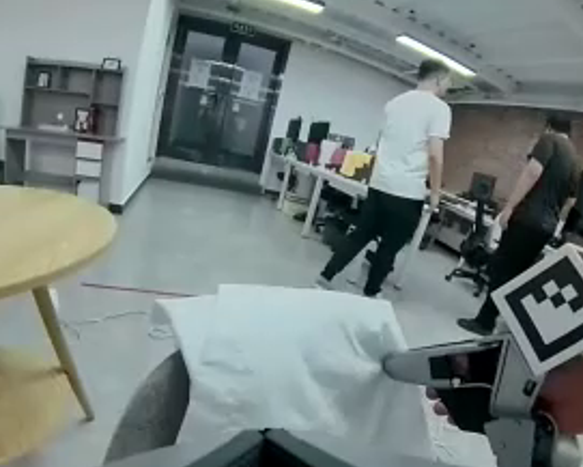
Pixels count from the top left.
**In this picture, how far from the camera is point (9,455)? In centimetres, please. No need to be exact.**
Around 42 cm

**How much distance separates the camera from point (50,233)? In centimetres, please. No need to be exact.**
Around 45 cm

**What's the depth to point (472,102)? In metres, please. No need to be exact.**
Around 4.82 m

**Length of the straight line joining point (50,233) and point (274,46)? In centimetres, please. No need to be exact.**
Around 538 cm

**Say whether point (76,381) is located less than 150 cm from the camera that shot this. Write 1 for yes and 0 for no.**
1

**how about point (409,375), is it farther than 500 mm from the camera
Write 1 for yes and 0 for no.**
0

